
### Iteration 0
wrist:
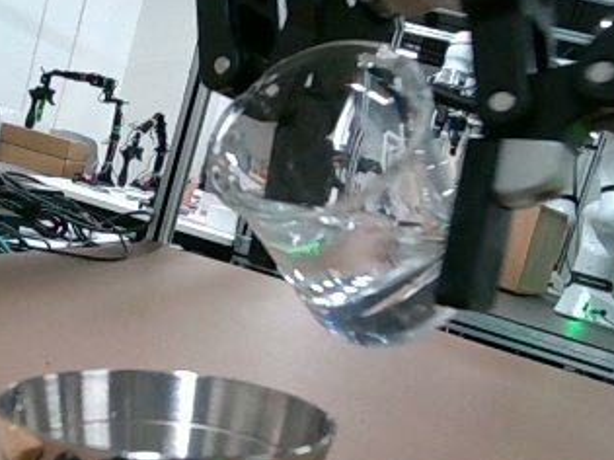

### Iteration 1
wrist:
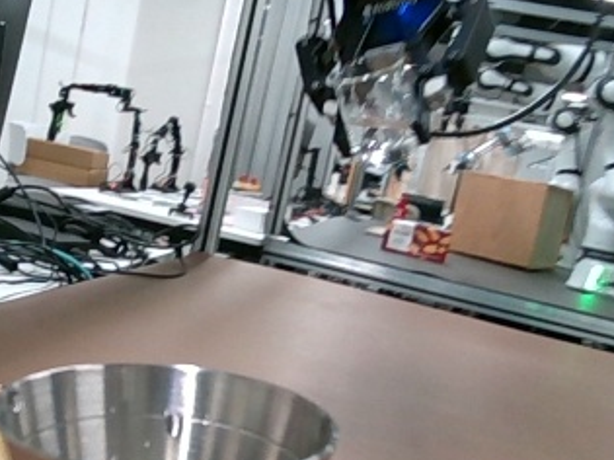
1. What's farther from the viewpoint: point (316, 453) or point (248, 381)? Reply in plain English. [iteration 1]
Between point (248, 381) and point (316, 453), the one that lies farther from the camera is point (248, 381).
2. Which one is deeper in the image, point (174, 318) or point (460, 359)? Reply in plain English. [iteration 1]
Between point (460, 359) and point (174, 318), the one lying at greater depth is point (460, 359).
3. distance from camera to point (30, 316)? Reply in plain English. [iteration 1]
The distance from the camera to point (30, 316) comes out to 77.7 centimeters.
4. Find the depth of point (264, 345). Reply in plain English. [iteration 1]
Seen from the camera, point (264, 345) lies at a depth of 88.8 centimeters.
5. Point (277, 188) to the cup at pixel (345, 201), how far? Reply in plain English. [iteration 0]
The cup at pixel (345, 201) lies at a distance from point (277, 188) of about 2.0 centimeters.
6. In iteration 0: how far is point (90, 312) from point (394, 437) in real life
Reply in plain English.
The distance separating point (394, 437) and point (90, 312) is roughly 32.5 centimeters.
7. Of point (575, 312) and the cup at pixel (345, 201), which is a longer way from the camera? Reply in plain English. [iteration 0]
Of point (575, 312) and the cup at pixel (345, 201), the one with the larger depth is point (575, 312).
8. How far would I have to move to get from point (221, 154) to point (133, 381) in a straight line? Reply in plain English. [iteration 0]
In the real scene, point (221, 154) and point (133, 381) are separated by 11.2 centimeters, point to point.
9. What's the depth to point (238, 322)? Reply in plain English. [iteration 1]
Looking through the camera, point (238, 322) is about 97.7 centimeters away.
